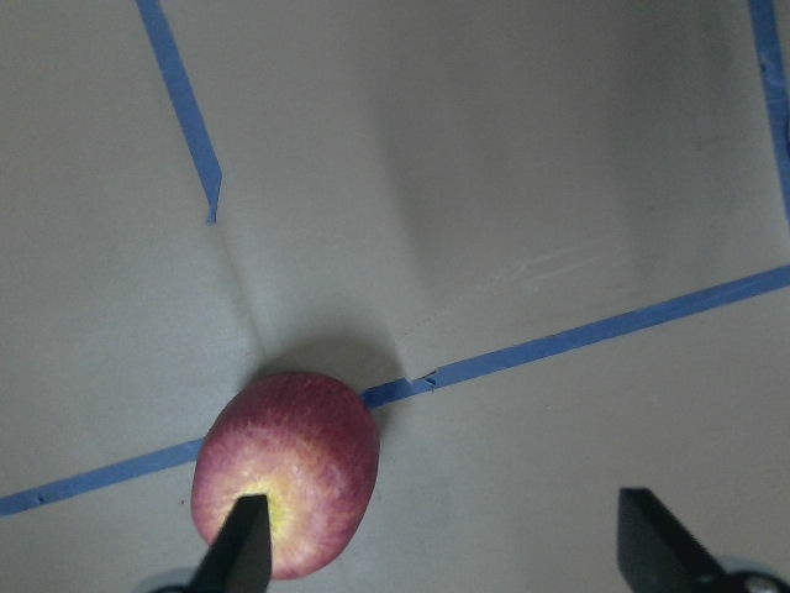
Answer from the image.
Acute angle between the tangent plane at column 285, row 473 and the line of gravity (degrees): 82
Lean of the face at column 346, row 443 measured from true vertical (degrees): 26
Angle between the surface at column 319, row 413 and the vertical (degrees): 17
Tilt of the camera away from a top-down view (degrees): 12
